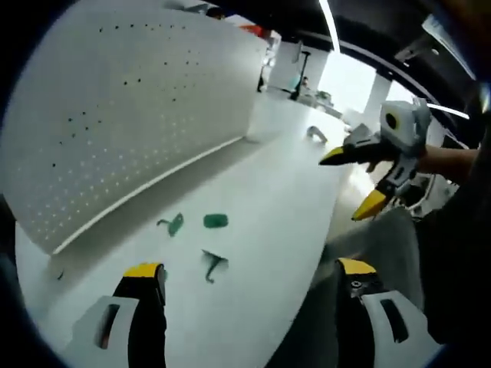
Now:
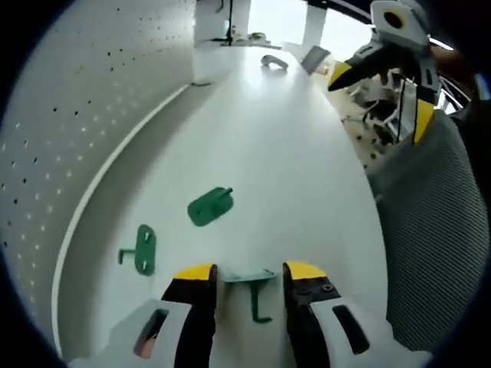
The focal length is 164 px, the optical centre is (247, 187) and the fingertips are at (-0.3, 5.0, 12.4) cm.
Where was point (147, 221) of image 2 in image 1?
[182, 212]
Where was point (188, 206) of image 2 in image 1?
[204, 215]
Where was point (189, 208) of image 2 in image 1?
[204, 217]
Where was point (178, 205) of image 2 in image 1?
[200, 213]
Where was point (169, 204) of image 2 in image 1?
[196, 210]
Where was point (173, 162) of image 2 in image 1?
[207, 191]
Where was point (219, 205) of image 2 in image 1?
[220, 222]
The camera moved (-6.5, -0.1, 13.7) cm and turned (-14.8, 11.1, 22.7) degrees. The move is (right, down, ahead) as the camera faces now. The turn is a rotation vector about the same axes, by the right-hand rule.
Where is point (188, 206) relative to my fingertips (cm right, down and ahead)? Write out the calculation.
In image 1: (204, 215)
Lens distortion: too large to triangulate
Estimated depth ~ 14.3 cm
Right of the camera ~ -5.4 cm
Down from the camera ~ 1.8 cm
Offset = (right, down, depth) - fingertips = (-5.4, 1.8, 14.3) - (-0.3, 5.0, 12.4) = (-5.1, -3.2, 1.9) cm
Between the fingers? no
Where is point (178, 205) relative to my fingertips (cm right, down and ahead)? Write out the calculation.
In image 1: (200, 213)
Lens distortion: too large to triangulate
Estimated depth ~ 15.3 cm
Right of the camera ~ -6.9 cm
Down from the camera ~ 1.8 cm
Offset = (right, down, depth) - fingertips = (-6.9, 1.8, 15.3) - (-0.3, 5.0, 12.4) = (-6.6, -3.2, 2.9) cm
Between the fingers? no
